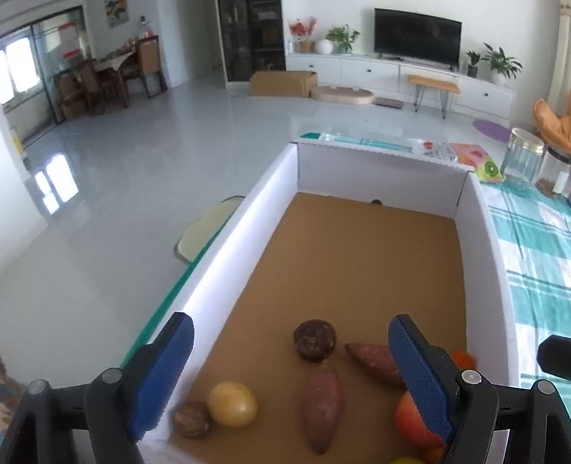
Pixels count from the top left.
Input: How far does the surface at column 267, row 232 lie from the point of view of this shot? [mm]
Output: Close to 410 millimeters.
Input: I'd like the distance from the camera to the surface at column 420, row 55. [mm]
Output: Around 2182 millimeters.
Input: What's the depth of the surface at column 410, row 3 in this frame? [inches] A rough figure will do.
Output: Estimated at 74 inches.
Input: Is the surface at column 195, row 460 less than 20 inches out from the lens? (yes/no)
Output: Yes
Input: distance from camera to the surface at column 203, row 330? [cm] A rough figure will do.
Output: It's 27 centimeters away.
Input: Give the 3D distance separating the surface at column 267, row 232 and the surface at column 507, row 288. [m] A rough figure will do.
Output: Close to 0.31 meters.
